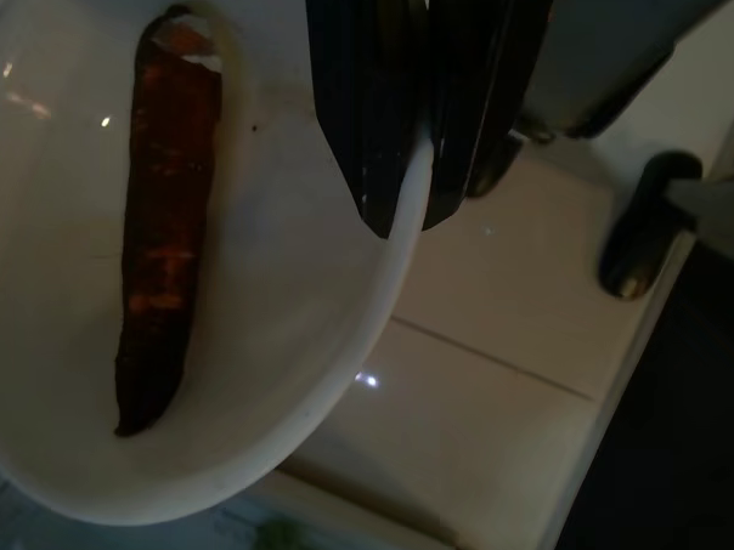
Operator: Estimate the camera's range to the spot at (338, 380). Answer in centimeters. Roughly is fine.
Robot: From the viewpoint of this photo, the spot at (338, 380) is 8cm away.
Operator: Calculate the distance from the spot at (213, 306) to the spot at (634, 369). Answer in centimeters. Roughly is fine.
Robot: The distance from the spot at (213, 306) to the spot at (634, 369) is 65cm.
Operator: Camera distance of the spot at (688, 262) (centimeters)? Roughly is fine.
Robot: The depth of the spot at (688, 262) is 63cm.
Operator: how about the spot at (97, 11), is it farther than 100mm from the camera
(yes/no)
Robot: Yes.
